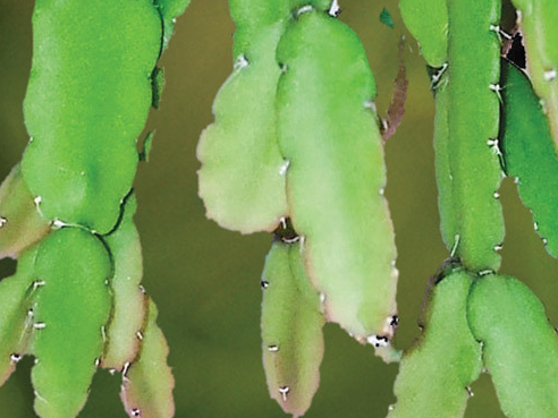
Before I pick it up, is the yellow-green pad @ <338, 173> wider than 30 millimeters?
no
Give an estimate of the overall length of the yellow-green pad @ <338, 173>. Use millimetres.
Looks like 46 millimeters.
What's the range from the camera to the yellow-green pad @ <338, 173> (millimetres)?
The depth is 266 millimeters.
